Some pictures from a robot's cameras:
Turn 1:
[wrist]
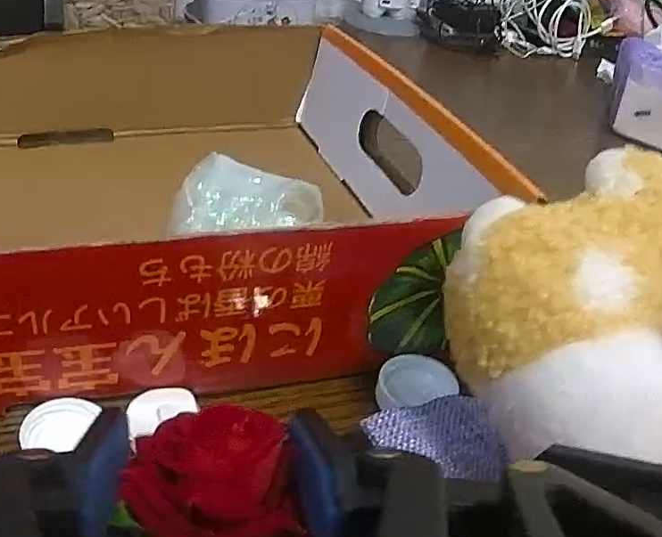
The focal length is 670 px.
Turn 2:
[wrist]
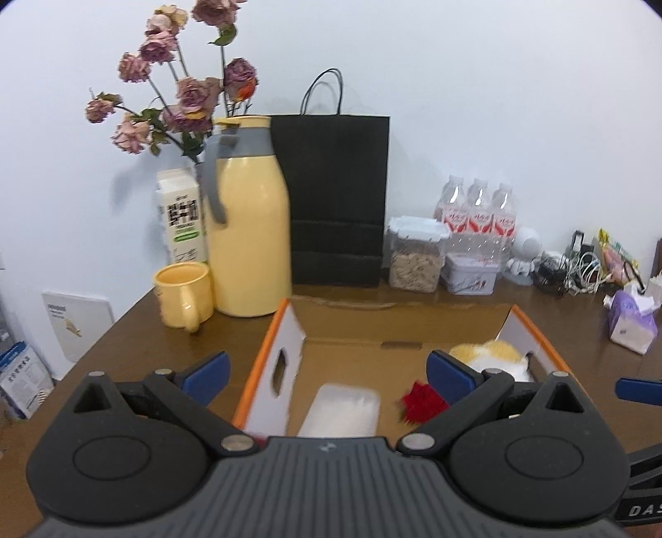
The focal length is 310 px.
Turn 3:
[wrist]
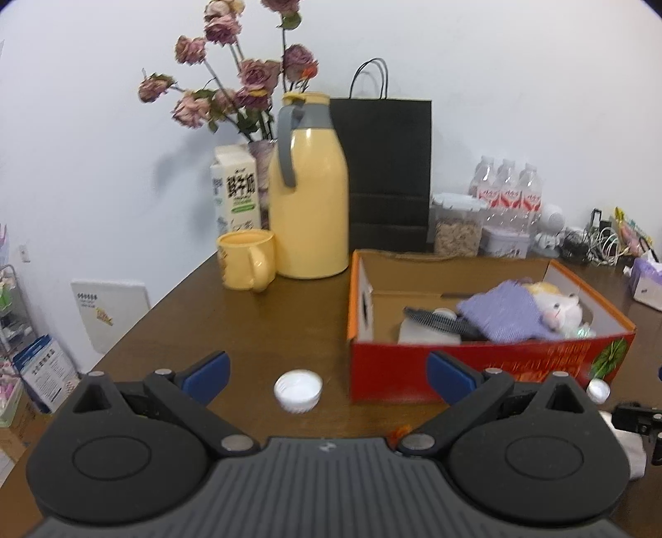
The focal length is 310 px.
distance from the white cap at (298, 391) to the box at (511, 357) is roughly 189 millimeters
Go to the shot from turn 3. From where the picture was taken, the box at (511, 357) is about 226 millimeters away.
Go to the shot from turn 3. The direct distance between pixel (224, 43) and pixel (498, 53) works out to 637 millimeters.
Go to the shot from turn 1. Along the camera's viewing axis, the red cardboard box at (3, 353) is 184 millimeters out.
